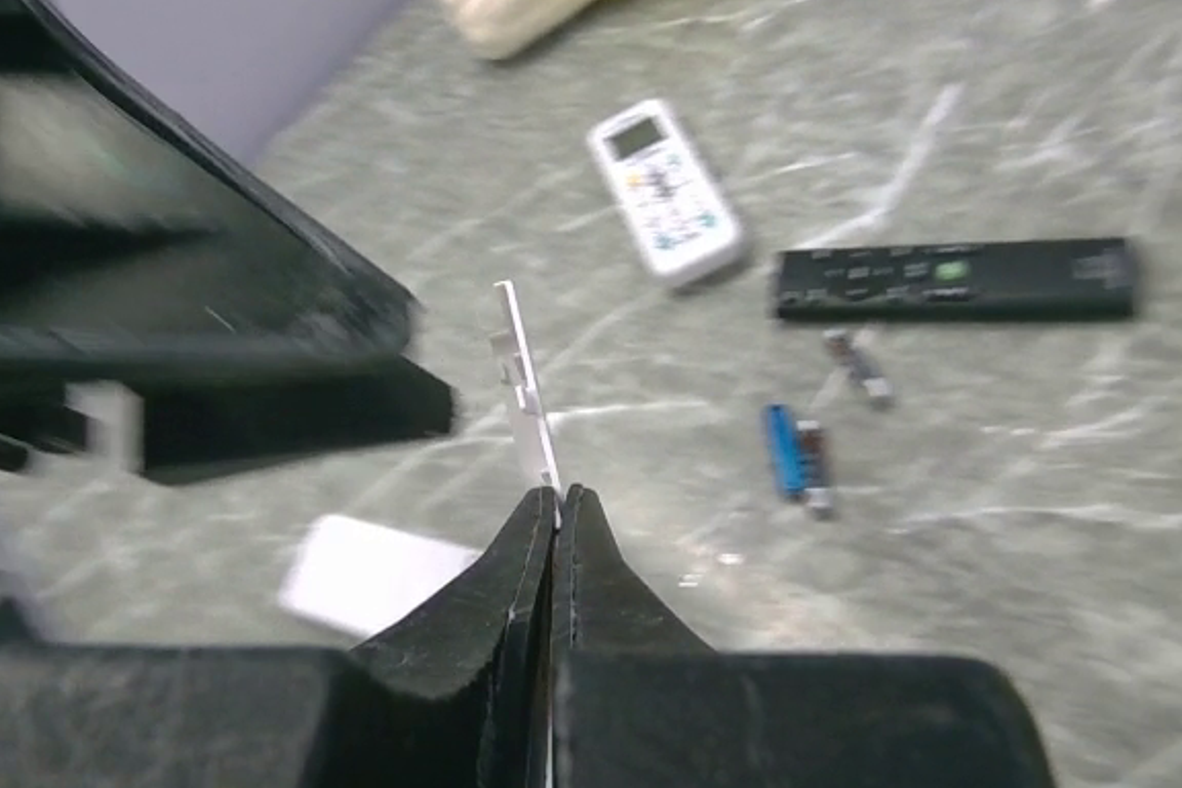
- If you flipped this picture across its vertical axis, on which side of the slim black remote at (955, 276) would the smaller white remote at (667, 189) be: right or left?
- right
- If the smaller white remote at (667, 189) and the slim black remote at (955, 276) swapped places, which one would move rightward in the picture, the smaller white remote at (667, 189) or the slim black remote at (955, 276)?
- the smaller white remote
